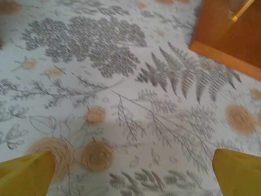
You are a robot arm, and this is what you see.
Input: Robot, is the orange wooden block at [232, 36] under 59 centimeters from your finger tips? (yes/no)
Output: Yes
